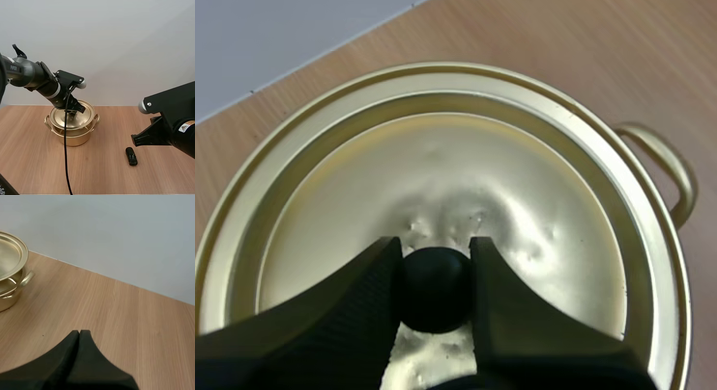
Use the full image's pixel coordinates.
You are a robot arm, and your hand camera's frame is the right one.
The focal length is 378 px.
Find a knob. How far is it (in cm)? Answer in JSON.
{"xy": [435, 290], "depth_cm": 11.0}
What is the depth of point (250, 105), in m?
0.277
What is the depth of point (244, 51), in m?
0.292
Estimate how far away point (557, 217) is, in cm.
15.3
